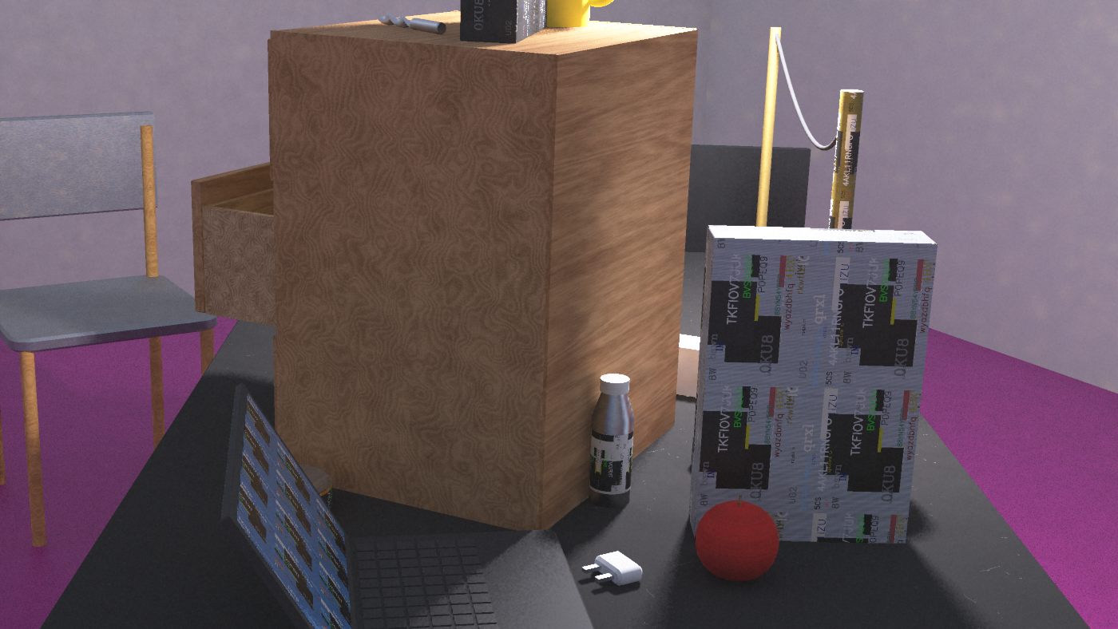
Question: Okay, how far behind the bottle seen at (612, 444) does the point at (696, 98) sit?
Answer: The gap is 435 centimetres.

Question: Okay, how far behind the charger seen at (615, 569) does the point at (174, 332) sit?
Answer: The gap is 181 centimetres.

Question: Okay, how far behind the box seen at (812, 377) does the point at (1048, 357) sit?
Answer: The gap is 317 centimetres.

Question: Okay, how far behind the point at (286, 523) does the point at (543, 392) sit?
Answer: The gap is 21 centimetres.

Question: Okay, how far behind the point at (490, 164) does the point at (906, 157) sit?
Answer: The gap is 361 centimetres.

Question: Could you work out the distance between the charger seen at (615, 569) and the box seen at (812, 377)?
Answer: Just about 26 centimetres.

